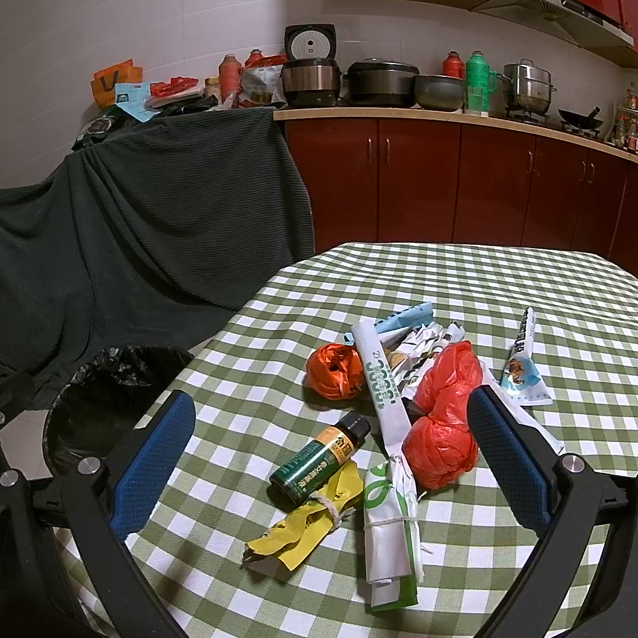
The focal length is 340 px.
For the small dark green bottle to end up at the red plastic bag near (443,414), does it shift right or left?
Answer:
right
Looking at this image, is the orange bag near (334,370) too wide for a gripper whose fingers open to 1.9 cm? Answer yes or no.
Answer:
yes
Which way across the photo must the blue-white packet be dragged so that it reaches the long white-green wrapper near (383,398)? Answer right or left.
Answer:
left
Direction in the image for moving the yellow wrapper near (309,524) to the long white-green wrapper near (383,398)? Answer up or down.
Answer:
up
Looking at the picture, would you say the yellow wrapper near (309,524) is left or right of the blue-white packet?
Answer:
left
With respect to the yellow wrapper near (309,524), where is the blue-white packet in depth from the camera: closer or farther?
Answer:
farther
